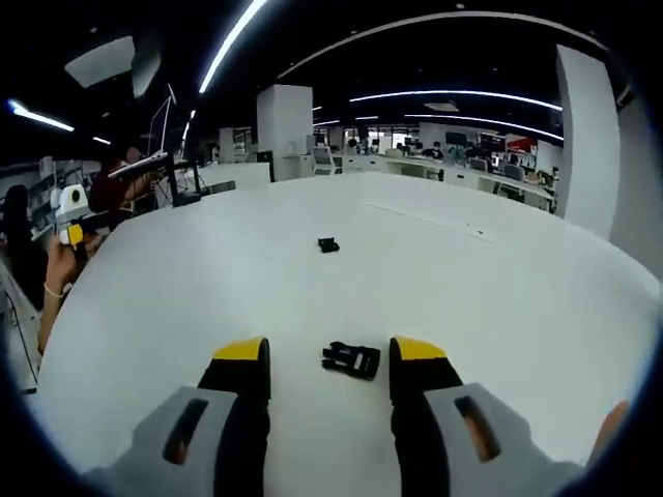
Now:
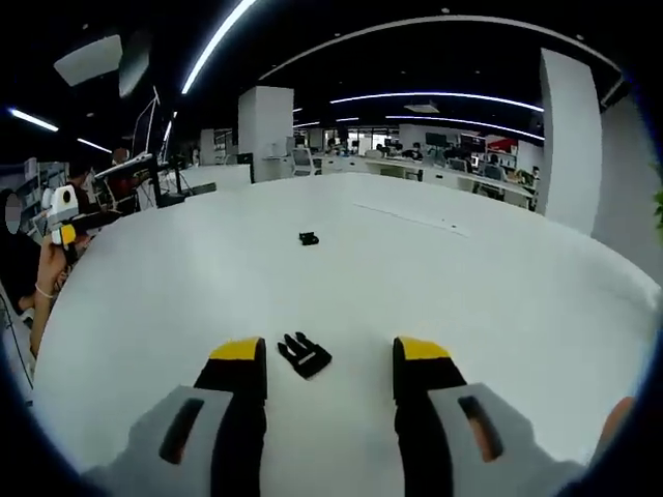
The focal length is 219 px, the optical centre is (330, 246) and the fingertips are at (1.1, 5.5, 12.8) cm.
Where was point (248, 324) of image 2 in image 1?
[256, 325]
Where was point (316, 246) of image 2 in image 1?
[335, 253]
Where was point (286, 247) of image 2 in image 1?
[302, 252]
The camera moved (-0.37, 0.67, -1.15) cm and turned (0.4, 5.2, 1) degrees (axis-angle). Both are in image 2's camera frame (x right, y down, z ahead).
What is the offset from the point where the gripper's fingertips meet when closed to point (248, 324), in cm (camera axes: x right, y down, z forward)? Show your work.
In image 1: (256, 325)
Lens distortion: small
Without the rotation = (256, 325) rotated by (-0.4, -5.2, -1) degrees = (234, 331)
Parallax in x = 234 - 248 = -14 px
Pixels from centre = 234 - 330 = -96 px
Depth = (focal length * move right - pixels from centre * move ahead) / parallax = (219 * (-0.37) - (-96) * (-1.15)) / (-14) = (-81.03 - 110.4) / (-14) = -191.43 / (-14) = 13.7 cm
Right of the camera: about -5.7 cm
Down from the camera: about 5.3 cm
From the fingertips = (right, down, depth) - fingertips = (-5.7, 5.3, 13.7) - (1.1, 5.5, 12.8) = (-6.8, -0.2, 0.9) cm
Between the fingers? no
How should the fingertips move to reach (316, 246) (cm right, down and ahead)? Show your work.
In image 1: (335, 253)
Lens distortion: small
Without the rotation = (335, 253) rotated by (-0.4, -5.2, -1) degrees = (315, 255)
Parallax in y = 255 - 246 = 9 px, too small to triangulate
Estimated depth: about 26.2 cm
Right of the camera = (x - centre x) * depth / focal length = (316 - 330) * 26.2 / 219 = -1.7 cm
Down from the camera = (y - centre y) * depth / focal length = (246 - 246) * 26.2 / 219 = 0.0 cm
From the fingertips = (right, down, depth) - fingertips = (-1.7, 0.0, 26.2) - (1.1, 5.5, 12.8) = (-2.8, -5.5, 13.4) cm
Between the fingers? no
